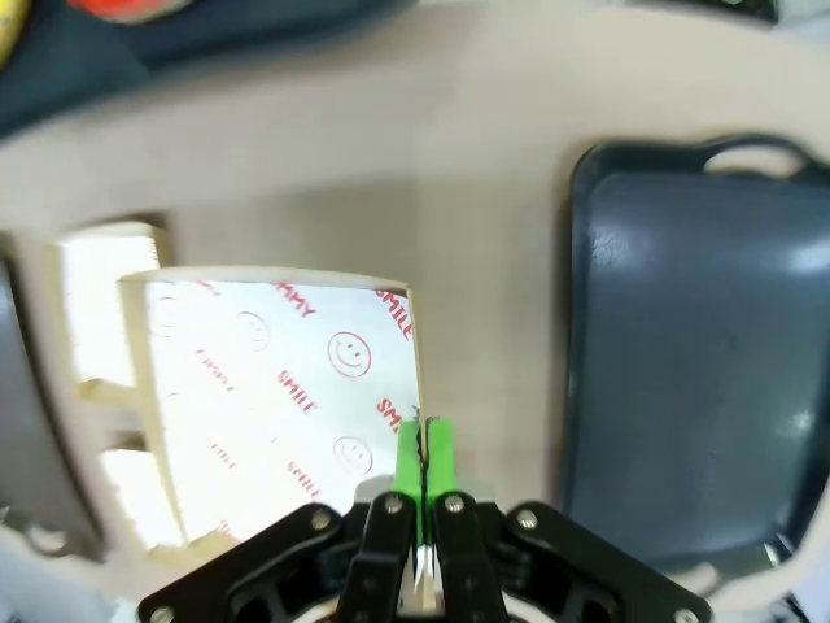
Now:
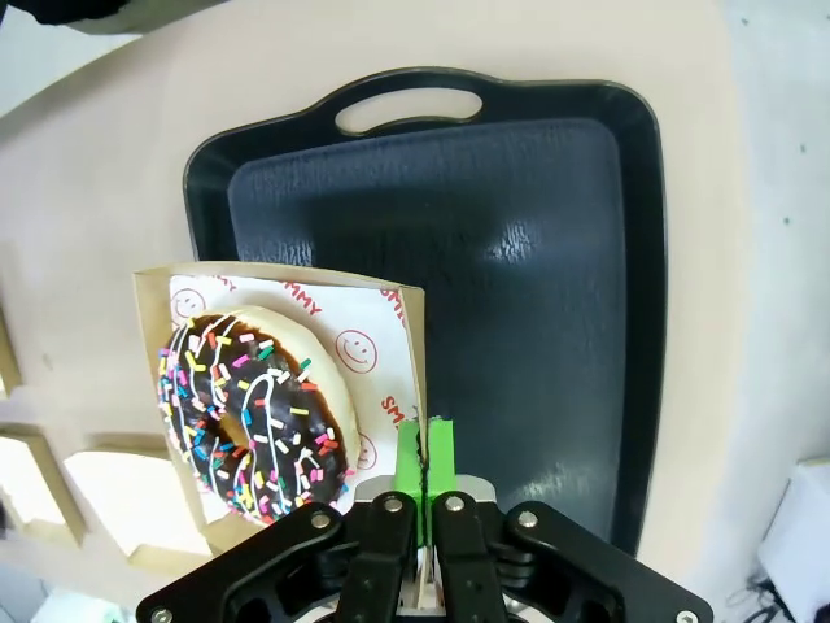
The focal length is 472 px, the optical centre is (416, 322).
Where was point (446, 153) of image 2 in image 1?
[765, 202]
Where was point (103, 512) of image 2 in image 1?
hidden
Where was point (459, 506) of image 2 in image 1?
on the gripper
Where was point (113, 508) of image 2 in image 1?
hidden
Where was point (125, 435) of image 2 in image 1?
hidden
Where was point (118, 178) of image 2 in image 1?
[437, 155]
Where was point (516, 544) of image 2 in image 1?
on the gripper
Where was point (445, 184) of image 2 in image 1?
[762, 228]
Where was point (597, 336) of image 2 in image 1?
[823, 356]
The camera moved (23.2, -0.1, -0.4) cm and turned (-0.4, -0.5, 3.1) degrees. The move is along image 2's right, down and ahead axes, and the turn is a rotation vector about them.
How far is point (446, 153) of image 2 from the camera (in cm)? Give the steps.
In image 1: (765, 202)
Lens distortion: too large to triangulate
Depth by eye ~ 26.8 cm
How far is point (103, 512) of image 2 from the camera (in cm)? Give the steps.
In image 1: hidden, so can't triangulate
Depth by eye ~ 36.1 cm
